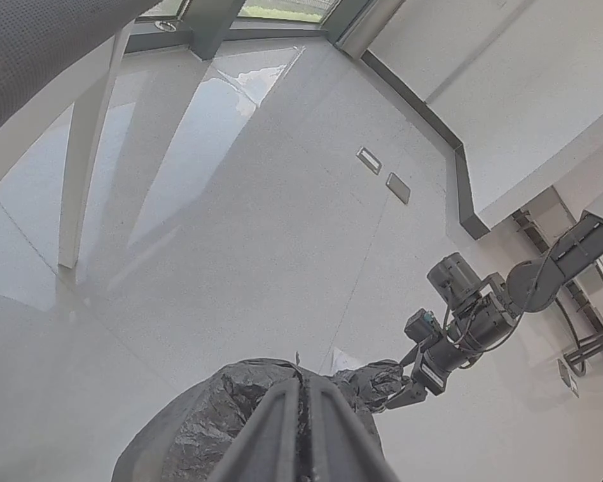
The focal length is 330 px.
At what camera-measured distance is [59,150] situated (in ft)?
1.67

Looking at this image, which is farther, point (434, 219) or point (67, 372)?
point (434, 219)

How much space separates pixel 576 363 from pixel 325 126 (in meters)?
2.01

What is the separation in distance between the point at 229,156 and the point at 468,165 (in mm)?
1722

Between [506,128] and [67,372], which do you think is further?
[506,128]

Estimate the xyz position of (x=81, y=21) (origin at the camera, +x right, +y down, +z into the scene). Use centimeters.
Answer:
(-8.7, -8.5, 9.7)

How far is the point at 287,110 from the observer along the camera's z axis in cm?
109.4

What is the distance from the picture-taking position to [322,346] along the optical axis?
0.67 metres

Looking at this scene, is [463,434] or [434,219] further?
[434,219]

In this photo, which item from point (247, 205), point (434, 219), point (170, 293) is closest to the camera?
point (170, 293)

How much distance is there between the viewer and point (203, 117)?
2.637 feet

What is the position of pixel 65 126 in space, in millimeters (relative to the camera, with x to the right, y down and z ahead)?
(-472, -221, 543)

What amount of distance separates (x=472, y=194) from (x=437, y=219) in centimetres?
43.8

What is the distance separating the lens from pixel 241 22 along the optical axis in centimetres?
118.0

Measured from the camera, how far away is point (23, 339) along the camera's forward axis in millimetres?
351

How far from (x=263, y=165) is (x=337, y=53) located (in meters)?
1.53

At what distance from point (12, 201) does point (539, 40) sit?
2.77 metres

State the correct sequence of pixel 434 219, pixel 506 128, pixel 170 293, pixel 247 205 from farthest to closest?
pixel 506 128, pixel 434 219, pixel 247 205, pixel 170 293

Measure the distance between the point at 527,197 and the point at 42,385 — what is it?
1.74m

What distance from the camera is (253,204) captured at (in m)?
0.75

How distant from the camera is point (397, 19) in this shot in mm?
2023

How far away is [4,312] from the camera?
1.142 feet

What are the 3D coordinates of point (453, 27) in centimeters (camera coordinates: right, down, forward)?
(108.8, -148.0, 191.1)
